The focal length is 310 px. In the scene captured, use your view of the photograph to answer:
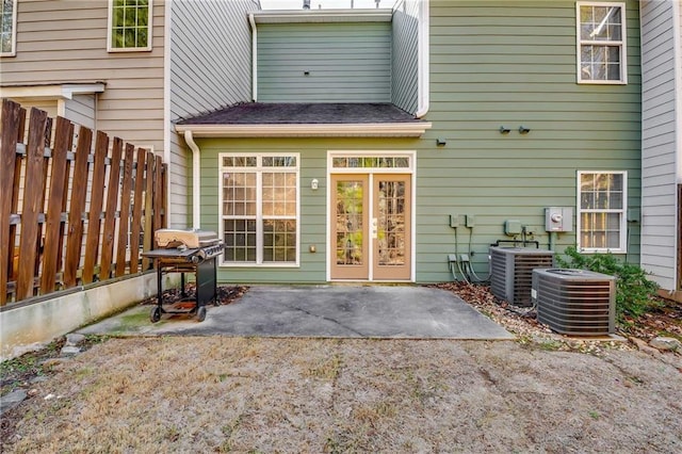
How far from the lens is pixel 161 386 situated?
2297mm

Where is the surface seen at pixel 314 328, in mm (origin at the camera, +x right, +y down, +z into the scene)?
(-294, 1148, 3482)

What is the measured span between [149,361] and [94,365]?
44 cm

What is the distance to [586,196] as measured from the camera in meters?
5.56

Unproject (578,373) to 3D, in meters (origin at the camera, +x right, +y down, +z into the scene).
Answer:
(1.97, 1.22, 2.56)

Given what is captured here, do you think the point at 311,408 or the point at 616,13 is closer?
the point at 311,408

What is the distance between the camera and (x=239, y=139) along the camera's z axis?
5.57m

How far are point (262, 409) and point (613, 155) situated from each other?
6.87 meters

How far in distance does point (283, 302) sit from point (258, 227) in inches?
67.0

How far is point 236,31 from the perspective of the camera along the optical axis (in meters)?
7.43

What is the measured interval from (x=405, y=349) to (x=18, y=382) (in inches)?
124

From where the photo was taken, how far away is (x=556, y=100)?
5.53 metres

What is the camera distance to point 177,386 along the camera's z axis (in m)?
2.30

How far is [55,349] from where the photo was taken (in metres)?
2.92

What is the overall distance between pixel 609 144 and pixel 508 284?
3.45m

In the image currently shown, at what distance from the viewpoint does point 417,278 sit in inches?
220

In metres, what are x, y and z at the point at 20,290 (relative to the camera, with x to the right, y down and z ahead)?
(-2.88, 0.57, 2.78)

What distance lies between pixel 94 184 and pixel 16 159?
90 centimetres

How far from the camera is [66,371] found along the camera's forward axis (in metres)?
2.50

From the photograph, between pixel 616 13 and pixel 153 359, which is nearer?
pixel 153 359

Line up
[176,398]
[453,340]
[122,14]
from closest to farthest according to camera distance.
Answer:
[176,398]
[453,340]
[122,14]

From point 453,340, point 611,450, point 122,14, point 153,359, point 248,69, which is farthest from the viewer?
point 248,69
